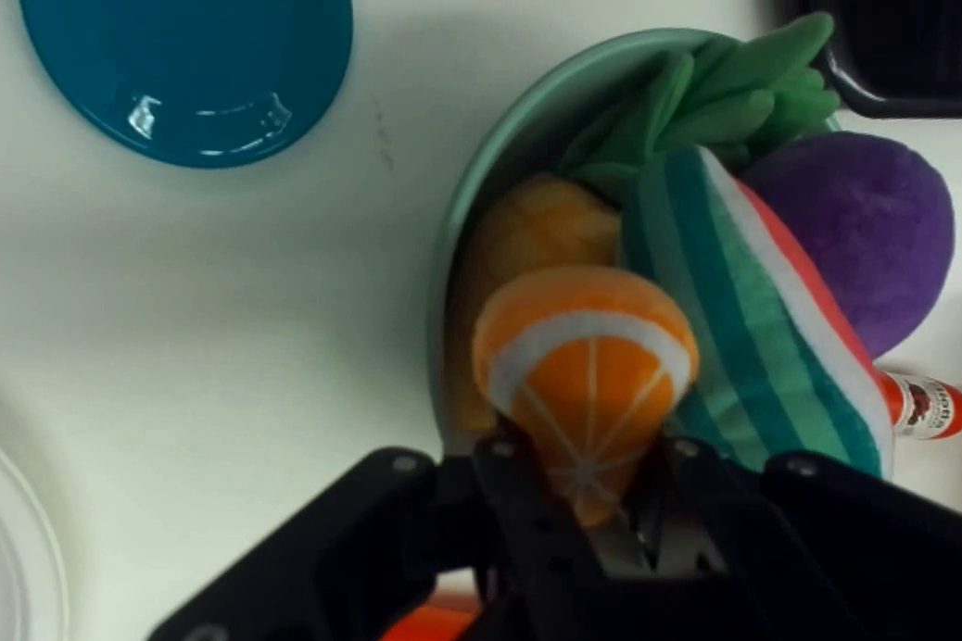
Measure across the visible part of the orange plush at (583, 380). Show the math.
Real size ≈ 4.1 cm
Edges: (520, 429), (678, 307)
Size in pixels = √((678 - 520)² + (429 - 307)²) = 200 px
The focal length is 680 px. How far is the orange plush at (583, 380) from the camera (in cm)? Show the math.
Depth = focal length · real size / size in pixels = 680 · 4.1 / 200 = 13.9 cm
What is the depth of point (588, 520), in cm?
13.9
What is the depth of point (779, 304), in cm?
15.1
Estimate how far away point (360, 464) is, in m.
0.122
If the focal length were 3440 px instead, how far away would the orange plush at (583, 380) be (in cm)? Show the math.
Depth = focal length · real size / size in pixels = 3440 · 4.1 / 200 = 70.5 cm
